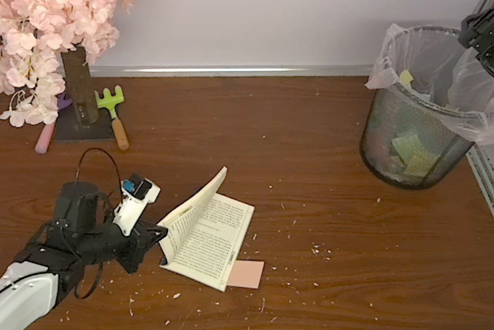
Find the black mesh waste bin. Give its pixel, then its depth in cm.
(409, 142), 94.3 cm
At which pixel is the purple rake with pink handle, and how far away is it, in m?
(41, 146), 1.074 m
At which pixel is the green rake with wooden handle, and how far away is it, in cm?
(108, 101), 116.4 cm
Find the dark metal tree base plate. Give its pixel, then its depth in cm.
(67, 129), 112.8 cm
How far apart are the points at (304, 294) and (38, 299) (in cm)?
49.9
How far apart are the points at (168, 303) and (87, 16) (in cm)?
52.2
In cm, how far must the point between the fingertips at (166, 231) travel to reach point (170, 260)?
7.1
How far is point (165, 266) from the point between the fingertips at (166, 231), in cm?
9.2
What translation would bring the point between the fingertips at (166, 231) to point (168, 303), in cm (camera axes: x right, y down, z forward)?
0.4, 13.5, 1.9
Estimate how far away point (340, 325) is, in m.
0.846
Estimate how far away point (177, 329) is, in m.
0.840
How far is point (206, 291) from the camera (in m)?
0.878
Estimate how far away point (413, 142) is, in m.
0.935
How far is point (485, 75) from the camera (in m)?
0.896
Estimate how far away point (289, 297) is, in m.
0.870
